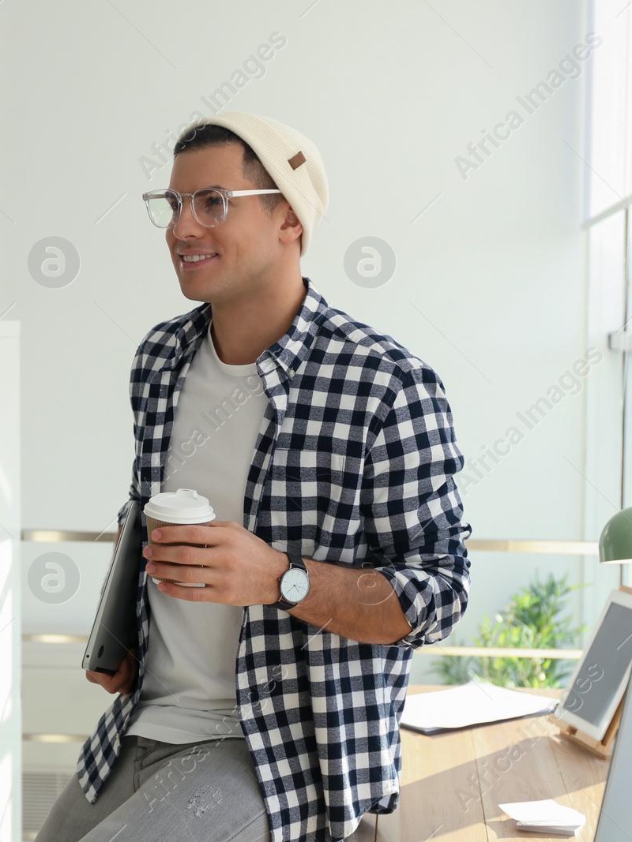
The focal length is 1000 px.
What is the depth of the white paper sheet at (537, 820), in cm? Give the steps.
Edges: (500, 809), (586, 818)
True span ≈ 13.0 cm
Span in the image = sqrt((586 - 500)^2 + (818 - 809)^2) = 86 px
Depth = focal length * true span / span in the image = 1000 * 13.0 / 86 = 151.2 cm
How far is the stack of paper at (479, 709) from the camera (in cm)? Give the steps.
Edges: (402, 725), (555, 698)
True span ≈ 31.3 cm
Span in the image = sqrt((555 - 402)^2 + (725 - 698)^2) = 155 px
Depth = focal length * true span / span in the image = 1000 * 31.3 / 155 = 201.9 cm
